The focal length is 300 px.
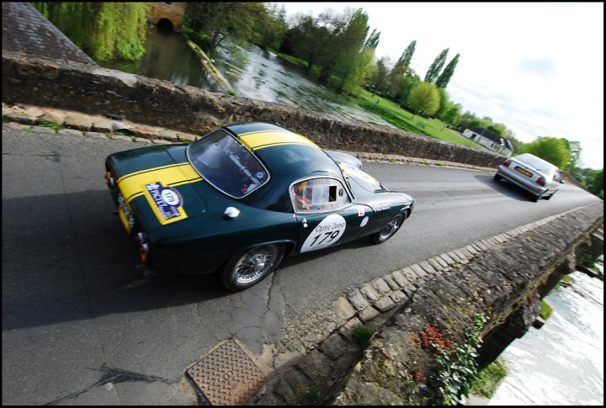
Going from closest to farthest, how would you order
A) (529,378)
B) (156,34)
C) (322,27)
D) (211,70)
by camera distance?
(529,378), (211,70), (156,34), (322,27)

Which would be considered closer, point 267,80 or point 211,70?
point 211,70

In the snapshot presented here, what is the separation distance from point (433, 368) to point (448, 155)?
14639 mm

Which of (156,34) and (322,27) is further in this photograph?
(322,27)

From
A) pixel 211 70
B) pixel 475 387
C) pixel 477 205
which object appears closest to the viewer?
pixel 475 387

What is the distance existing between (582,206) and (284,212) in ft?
72.5

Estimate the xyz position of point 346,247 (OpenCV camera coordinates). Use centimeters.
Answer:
(77, 77, 534)

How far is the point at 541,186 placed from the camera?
12672 mm

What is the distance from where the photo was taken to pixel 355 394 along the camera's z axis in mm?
2457

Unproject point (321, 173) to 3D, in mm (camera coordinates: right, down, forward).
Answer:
(231, -386, 3844)

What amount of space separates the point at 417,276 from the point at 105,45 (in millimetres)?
16358

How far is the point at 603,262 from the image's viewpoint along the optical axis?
22484 millimetres

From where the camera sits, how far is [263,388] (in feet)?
8.96

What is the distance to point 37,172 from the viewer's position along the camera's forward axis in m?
4.05

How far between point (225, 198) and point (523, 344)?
1173 centimetres

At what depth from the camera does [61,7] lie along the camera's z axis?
40.0 feet

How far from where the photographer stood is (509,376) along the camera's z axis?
28.0 ft

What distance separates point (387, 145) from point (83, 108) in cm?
959

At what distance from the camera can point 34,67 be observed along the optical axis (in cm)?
507

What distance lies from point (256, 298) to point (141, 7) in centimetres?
1683

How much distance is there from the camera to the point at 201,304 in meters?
3.26

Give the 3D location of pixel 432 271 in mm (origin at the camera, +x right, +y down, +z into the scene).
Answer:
(2467, 1286, 5762)

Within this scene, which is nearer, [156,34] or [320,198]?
[320,198]
